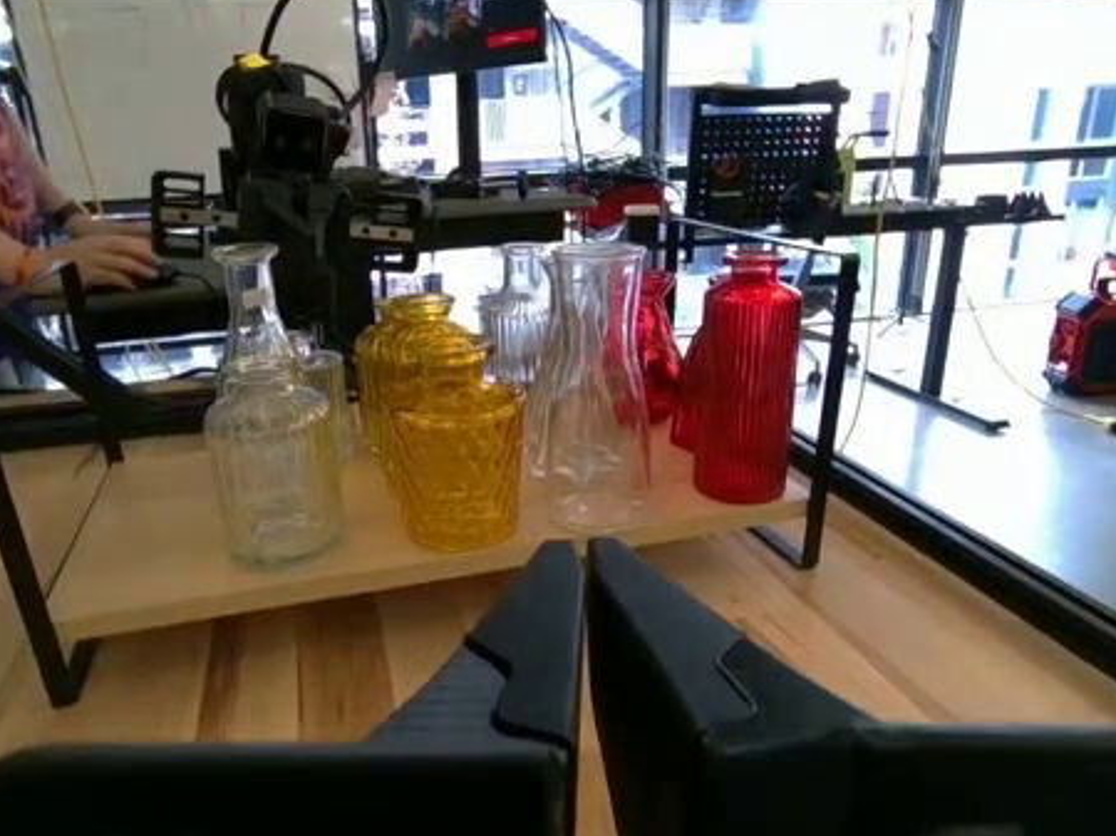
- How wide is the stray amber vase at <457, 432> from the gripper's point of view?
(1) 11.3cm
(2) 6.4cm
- 2
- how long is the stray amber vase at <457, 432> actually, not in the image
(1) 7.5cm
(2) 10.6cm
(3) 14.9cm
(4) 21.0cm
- 2
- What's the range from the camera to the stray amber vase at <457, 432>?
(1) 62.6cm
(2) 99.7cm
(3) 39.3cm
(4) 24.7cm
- 3
